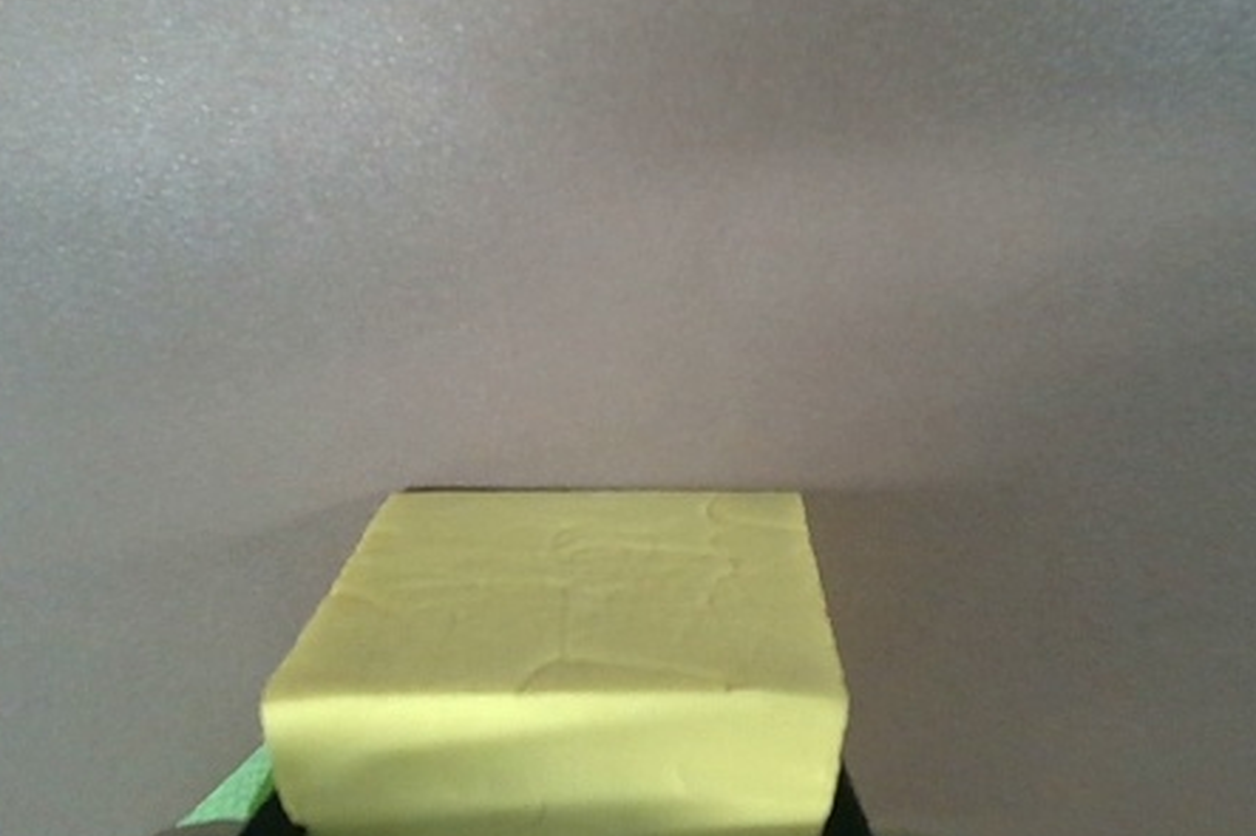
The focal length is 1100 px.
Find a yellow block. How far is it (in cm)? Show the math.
Pixel: (554, 715)
Opposite edges: (276, 773), (834, 773)
Size in the image = 834 - 276 = 558 px
True size ≈ 6.0 cm
Distance = focal length × true size / size in the image = 1100 × 6.0 / 558 = 11.8 cm
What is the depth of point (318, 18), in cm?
15.6
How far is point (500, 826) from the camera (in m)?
0.118
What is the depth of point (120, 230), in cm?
16.6
